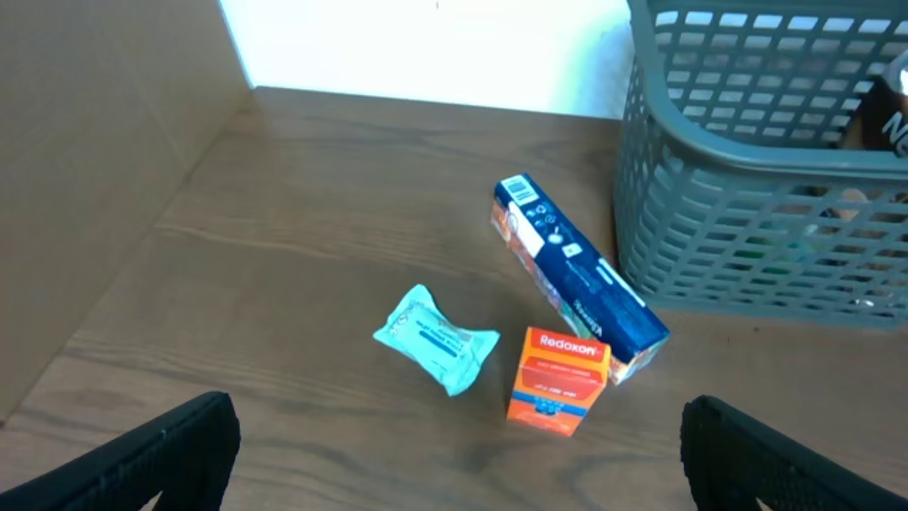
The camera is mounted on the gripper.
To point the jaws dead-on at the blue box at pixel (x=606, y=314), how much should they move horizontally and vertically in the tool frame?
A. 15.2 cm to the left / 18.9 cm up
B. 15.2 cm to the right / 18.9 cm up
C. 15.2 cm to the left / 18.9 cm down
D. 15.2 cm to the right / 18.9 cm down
D. 15.2 cm to the right / 18.9 cm down
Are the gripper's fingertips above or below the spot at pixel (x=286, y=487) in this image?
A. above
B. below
A. above
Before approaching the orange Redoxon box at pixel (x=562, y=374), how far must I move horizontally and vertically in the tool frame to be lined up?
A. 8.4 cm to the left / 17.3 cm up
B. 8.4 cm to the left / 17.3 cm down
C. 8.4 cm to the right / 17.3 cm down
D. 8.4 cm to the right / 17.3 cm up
C. 8.4 cm to the right / 17.3 cm down
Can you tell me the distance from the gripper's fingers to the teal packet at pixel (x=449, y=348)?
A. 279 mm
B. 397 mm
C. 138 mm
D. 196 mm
B. 397 mm
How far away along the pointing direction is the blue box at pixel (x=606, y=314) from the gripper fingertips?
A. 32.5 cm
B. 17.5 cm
A. 32.5 cm
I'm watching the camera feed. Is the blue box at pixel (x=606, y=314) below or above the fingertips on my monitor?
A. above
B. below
A. above
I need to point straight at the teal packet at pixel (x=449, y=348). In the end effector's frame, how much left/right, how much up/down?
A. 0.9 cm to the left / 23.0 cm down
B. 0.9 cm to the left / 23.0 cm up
A. 0.9 cm to the left / 23.0 cm down
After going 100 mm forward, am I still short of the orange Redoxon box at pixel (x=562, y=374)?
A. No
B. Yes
B. Yes
